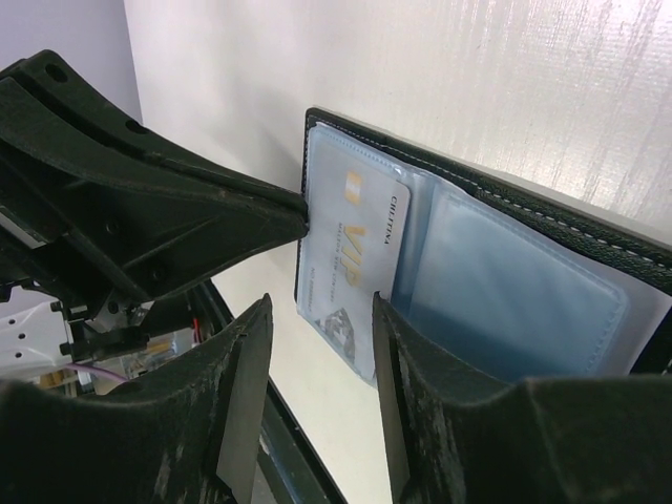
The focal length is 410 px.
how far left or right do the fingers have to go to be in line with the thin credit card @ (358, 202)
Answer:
1.3 centimetres to the right
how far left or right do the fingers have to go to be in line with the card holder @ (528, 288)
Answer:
5.3 centimetres to the right
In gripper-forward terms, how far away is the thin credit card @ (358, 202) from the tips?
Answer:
3.1 centimetres
